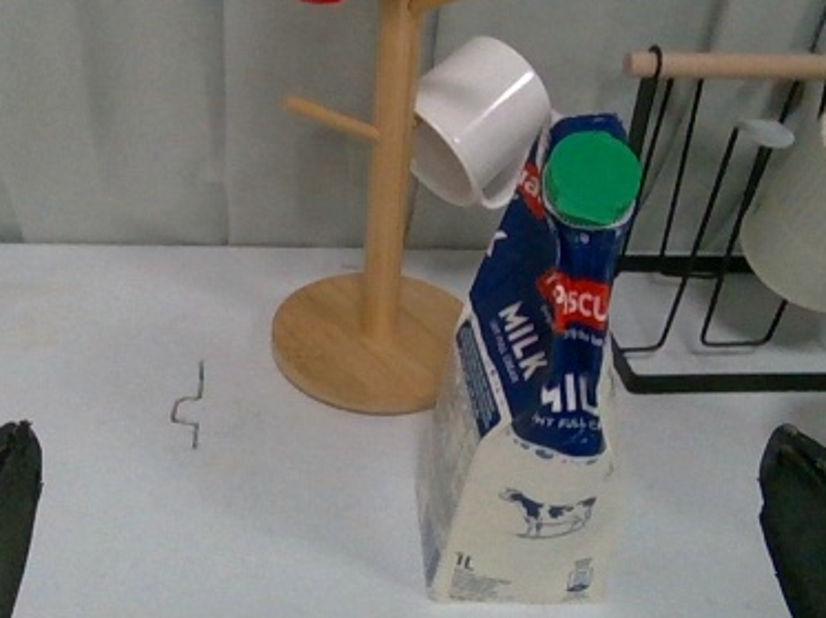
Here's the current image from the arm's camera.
Input: If x runs from the photo's left edge rightward, is the wooden mug tree @ (359, 337)'s x minus the green cap @ (592, 167)'s x positive?
Output: no
Input: Suppose I rotate this shot 90° clockwise to make it portrait. Will the wooden mug tree @ (359, 337) sit higher or lower in the frame than the green cap @ (592, 167)?
Output: higher
